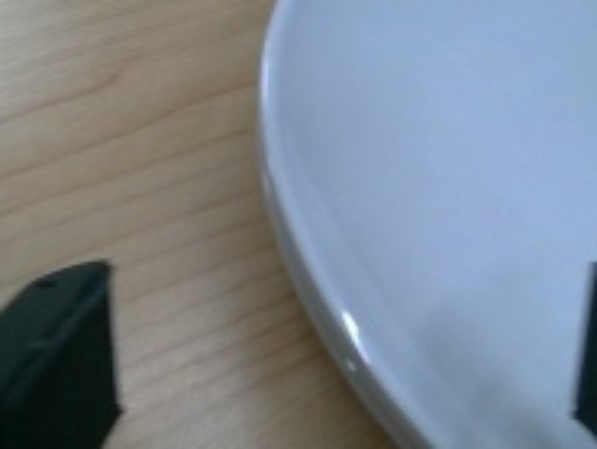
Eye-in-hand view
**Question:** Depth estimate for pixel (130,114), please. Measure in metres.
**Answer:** Pixel (130,114) has a depth from the camera of 0.163 m.

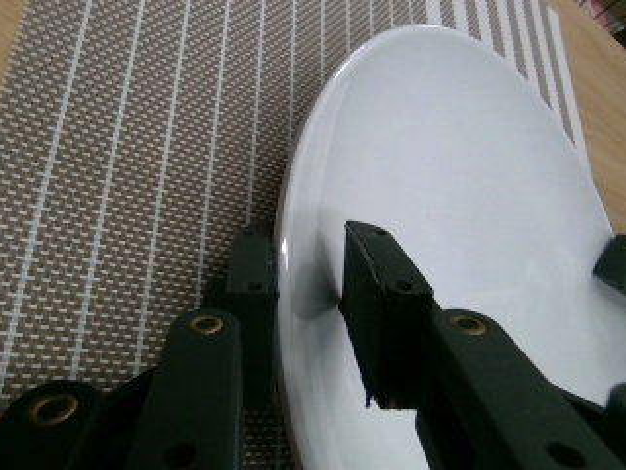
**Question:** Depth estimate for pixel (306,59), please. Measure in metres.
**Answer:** Pixel (306,59) has a depth from the camera of 0.148 m.

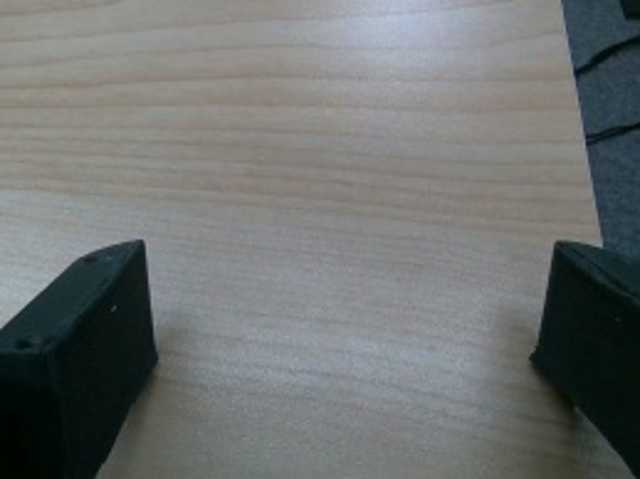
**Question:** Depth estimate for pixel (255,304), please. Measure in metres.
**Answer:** Pixel (255,304) has a depth from the camera of 0.109 m.

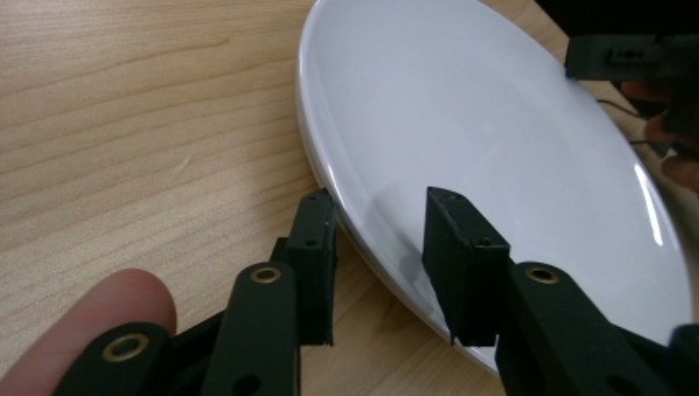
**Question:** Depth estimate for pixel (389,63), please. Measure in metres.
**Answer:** Pixel (389,63) has a depth from the camera of 0.165 m.

